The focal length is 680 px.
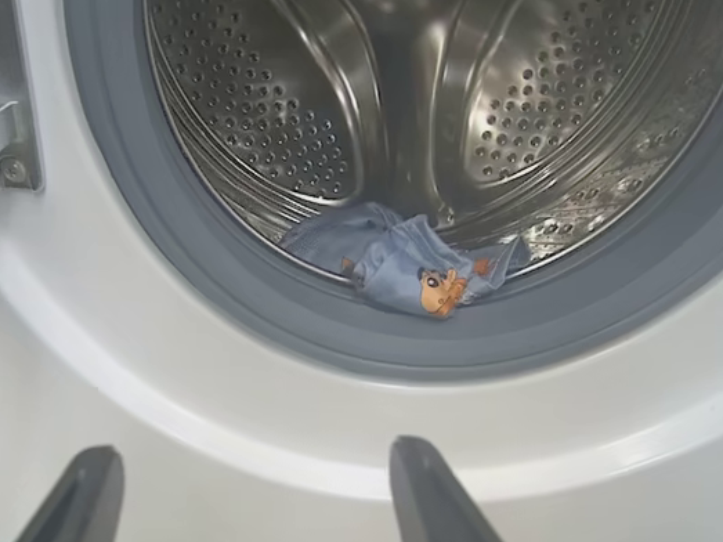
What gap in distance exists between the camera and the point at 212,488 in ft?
1.281

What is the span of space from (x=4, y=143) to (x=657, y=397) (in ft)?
1.151

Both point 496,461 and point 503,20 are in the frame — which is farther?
point 503,20

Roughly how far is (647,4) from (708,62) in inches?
3.16

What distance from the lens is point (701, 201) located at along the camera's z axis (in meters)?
0.356

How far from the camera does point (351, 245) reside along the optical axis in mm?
516

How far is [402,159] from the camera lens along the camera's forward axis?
2.296 ft

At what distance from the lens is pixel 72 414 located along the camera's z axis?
35.7cm

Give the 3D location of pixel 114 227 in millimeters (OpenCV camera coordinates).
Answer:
(-122, -22, 330)

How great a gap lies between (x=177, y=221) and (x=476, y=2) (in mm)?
399

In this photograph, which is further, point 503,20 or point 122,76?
point 503,20

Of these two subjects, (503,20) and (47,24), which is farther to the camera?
(503,20)

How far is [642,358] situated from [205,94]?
474 millimetres

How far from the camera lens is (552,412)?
15.37 inches

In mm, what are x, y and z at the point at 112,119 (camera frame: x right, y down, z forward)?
(-112, -69, 304)

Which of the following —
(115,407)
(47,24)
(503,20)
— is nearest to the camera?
(47,24)

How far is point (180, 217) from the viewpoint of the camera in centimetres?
32.8

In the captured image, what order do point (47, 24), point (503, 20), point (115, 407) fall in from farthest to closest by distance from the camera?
point (503, 20) → point (115, 407) → point (47, 24)

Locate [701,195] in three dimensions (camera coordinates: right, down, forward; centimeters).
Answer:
(16.4, -3.6, 36.0)

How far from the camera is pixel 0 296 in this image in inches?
12.67

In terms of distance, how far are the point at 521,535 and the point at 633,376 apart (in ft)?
0.392

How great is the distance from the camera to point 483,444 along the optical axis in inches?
15.76

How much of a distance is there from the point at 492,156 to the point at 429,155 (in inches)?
2.41
